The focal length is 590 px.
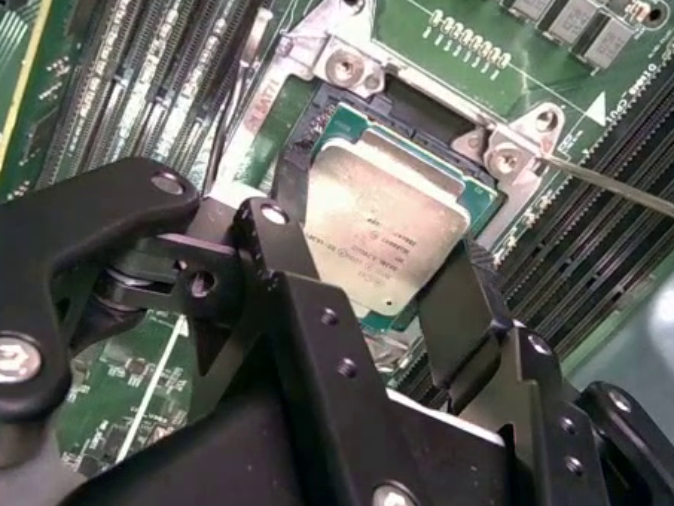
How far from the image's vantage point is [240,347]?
0.319 feet

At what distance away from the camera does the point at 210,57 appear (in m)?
0.135

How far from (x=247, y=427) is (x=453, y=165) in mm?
98

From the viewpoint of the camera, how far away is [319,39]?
5.27 inches

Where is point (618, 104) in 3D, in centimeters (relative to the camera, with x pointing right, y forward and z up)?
(6.9, 14.5, 3.7)

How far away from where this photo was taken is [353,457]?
2.62 inches

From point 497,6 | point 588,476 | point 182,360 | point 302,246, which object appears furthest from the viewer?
point 182,360

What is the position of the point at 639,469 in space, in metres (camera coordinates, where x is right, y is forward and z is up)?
(0.053, 0.102, -0.038)

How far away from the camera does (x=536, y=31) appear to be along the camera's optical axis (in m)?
0.135

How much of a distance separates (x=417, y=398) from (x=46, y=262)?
0.139 metres

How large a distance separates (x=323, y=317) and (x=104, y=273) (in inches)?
1.60

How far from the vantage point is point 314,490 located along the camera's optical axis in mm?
66

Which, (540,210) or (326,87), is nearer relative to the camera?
(326,87)

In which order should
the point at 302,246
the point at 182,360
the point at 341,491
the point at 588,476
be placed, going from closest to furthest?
1. the point at 341,491
2. the point at 588,476
3. the point at 302,246
4. the point at 182,360

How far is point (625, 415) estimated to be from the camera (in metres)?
0.111

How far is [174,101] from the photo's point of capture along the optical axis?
140 mm

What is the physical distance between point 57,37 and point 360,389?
91mm

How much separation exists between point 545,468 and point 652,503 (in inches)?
1.17

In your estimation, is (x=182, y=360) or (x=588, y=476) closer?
(x=588, y=476)

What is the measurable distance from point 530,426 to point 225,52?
0.101 metres

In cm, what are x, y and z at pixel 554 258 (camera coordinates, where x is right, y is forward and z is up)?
(6.1, 16.6, -0.1)

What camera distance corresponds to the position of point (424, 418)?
0.090m

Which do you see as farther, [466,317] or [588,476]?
[466,317]
